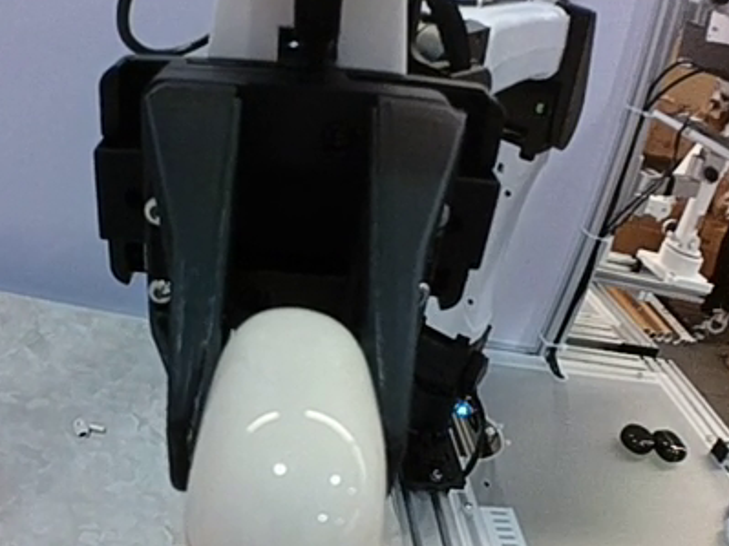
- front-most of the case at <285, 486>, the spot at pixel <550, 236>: case at <285, 486>
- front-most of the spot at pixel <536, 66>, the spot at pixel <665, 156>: spot at pixel <536, 66>
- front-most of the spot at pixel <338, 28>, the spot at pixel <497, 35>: spot at pixel <338, 28>
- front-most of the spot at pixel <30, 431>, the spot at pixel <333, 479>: spot at pixel <333, 479>
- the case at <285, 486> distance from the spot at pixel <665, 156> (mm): 951
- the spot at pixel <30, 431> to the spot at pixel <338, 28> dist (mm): 525
